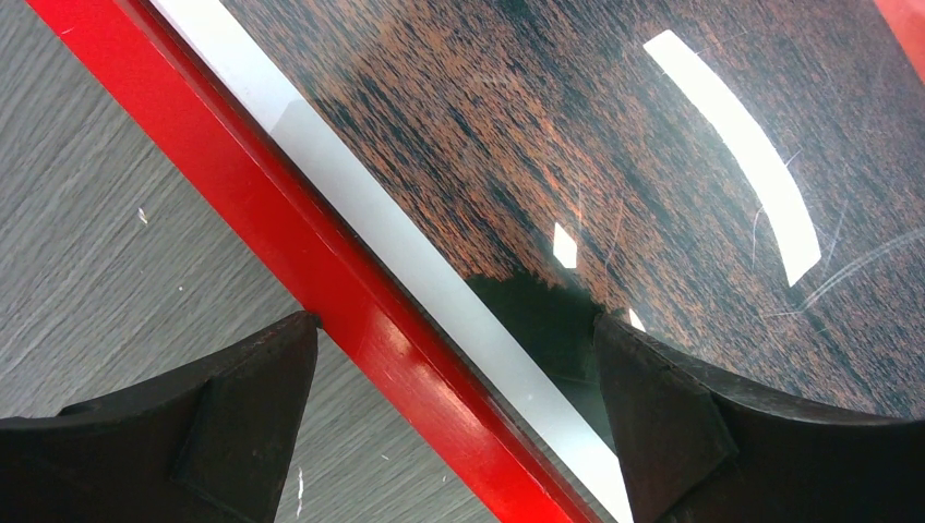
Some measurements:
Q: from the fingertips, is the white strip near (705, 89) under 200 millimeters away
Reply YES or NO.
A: YES
